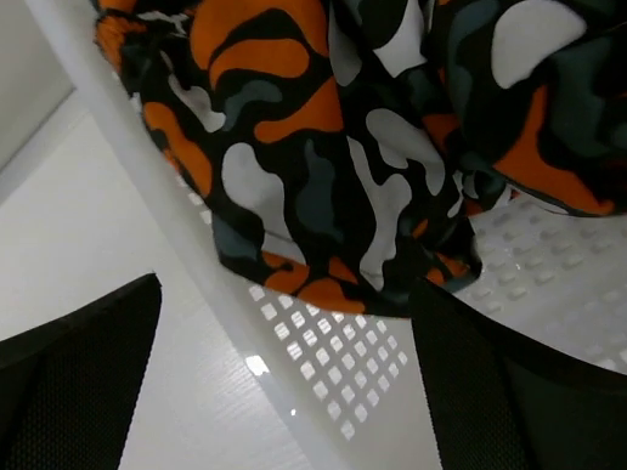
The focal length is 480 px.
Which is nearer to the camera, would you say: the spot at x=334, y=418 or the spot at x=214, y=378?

The spot at x=334, y=418.

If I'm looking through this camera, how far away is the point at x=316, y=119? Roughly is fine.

16 centimetres.

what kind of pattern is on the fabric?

camouflage-like blobs

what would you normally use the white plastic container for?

holding laundry or other items

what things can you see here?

patterned cloth, white basket, dark gripper fingers

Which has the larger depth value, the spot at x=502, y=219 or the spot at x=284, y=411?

The spot at x=502, y=219.

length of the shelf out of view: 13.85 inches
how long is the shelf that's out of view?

the shelf is 13.85 inches long.

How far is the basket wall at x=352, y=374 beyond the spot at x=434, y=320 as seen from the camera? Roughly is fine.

11 centimetres.

